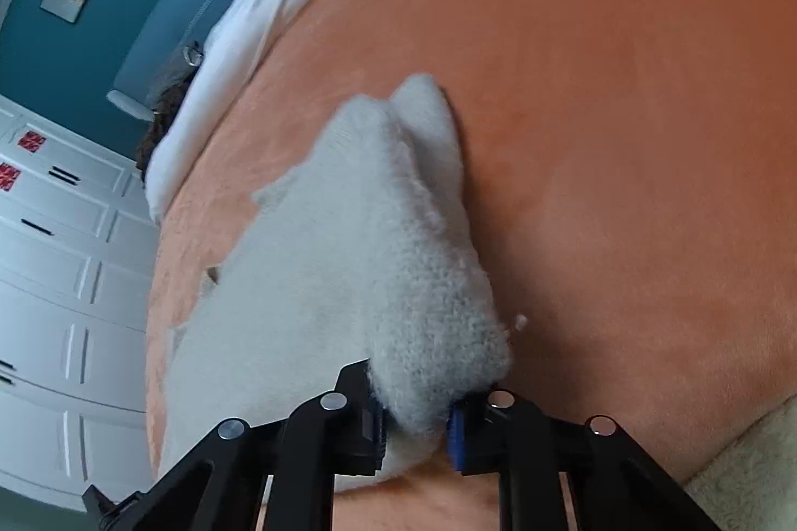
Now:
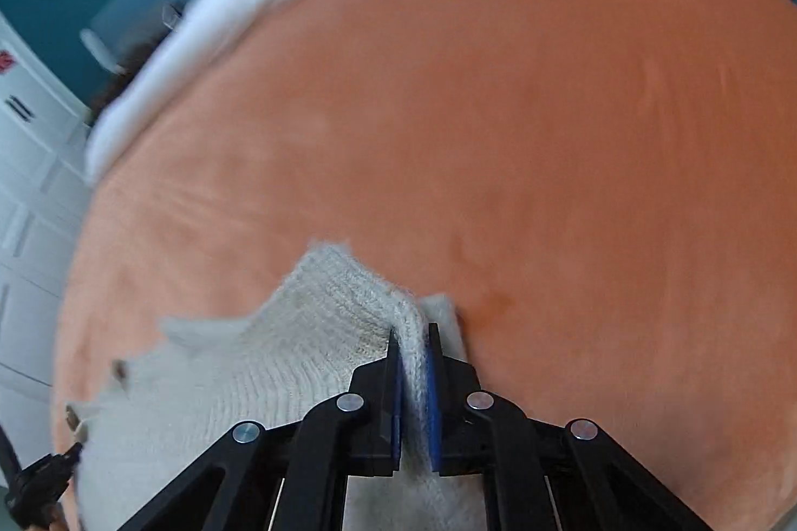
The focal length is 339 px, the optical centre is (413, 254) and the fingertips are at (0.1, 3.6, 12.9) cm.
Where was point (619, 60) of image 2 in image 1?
out of view
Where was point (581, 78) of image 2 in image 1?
out of view
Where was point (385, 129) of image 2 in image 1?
[410, 57]
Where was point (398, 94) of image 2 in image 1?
[413, 33]
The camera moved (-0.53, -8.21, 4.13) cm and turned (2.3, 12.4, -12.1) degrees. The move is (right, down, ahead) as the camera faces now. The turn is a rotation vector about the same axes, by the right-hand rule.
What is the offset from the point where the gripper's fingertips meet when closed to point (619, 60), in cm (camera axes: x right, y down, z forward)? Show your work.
Same point in image 1: out of view, so can't triangulate
Depth ≈ 19.0 cm
Right of the camera ≈ 15.7 cm
Down from the camera ≈ -14.7 cm
Offset = (right, down, depth) − fingertips = (15.7, -14.7, 19.0) − (0.1, 3.6, 12.9) = (15.6, -18.3, 6.1) cm
Would closing now pinch that exact spot? no
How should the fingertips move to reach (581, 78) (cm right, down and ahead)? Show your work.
Same point in image 1: out of view, so can't triangulate
Depth ≈ 19.4 cm
Right of the camera ≈ 11.8 cm
Down from the camera ≈ -12.5 cm
Offset = (right, down, depth) − fingertips = (11.8, -12.5, 19.4) − (0.1, 3.6, 12.9) = (11.7, -16.1, 6.5) cm
Would closing now pinch that exact spot? no
